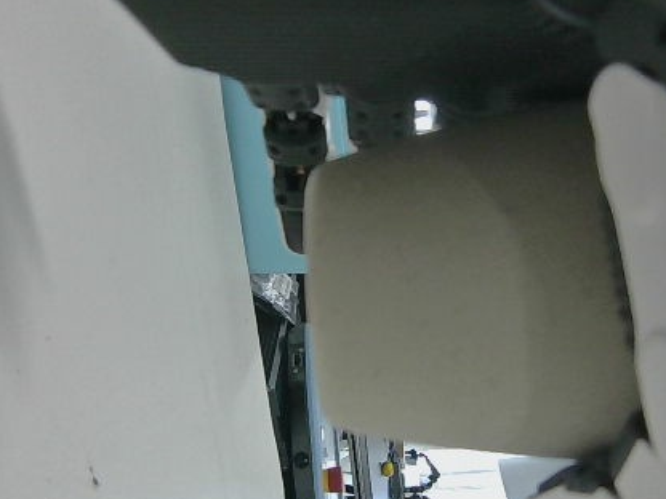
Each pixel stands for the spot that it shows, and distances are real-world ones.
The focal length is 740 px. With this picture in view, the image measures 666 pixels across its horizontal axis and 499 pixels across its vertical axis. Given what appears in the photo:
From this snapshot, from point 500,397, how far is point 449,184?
31 mm

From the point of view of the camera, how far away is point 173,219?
1.403ft

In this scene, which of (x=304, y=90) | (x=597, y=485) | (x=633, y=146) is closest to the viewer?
(x=633, y=146)

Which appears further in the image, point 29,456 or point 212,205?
point 212,205

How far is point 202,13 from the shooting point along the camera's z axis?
0.084 metres

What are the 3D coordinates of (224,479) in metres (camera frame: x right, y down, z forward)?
(-0.070, 0.150, 0.480)

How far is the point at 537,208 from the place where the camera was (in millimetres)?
101

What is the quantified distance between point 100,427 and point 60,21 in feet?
0.543

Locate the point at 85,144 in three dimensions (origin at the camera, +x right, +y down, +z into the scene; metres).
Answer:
(-0.104, -0.044, 0.322)

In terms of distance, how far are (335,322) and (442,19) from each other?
0.048 meters

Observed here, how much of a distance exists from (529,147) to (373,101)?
2.3 cm

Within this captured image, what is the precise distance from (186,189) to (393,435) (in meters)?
0.362

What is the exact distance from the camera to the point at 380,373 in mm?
110

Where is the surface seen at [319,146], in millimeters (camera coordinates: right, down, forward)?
(-3, -23, 171)

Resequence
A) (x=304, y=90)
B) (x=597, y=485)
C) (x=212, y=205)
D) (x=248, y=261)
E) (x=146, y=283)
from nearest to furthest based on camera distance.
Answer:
1. (x=597, y=485)
2. (x=304, y=90)
3. (x=146, y=283)
4. (x=212, y=205)
5. (x=248, y=261)

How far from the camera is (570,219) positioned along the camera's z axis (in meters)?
0.099

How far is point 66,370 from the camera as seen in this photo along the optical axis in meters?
0.285

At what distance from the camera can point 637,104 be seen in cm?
7.5

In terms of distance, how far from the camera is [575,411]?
3.91 inches

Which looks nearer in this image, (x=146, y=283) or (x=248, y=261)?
(x=146, y=283)

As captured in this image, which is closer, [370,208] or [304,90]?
[370,208]

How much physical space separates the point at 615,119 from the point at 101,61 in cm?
31.1

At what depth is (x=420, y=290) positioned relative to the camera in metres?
0.105
